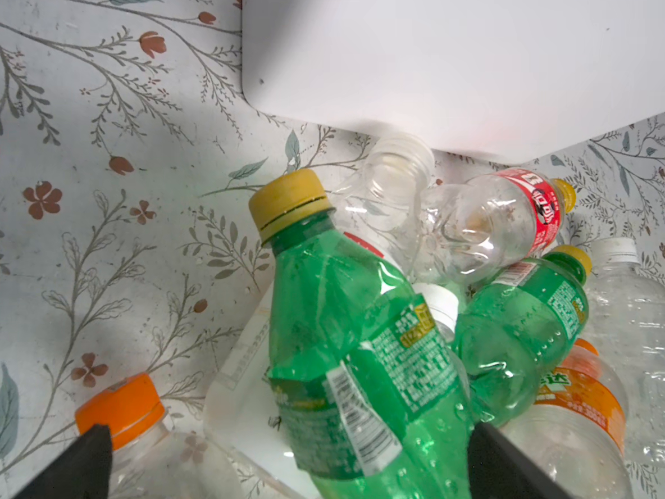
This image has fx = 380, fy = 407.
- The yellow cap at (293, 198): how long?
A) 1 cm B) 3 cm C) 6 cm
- B) 3 cm
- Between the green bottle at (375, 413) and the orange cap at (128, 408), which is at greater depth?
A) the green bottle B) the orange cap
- B) the orange cap
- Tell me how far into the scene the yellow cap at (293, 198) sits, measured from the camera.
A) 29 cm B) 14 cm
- B) 14 cm
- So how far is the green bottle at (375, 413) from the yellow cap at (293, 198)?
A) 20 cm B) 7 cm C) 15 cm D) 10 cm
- B) 7 cm
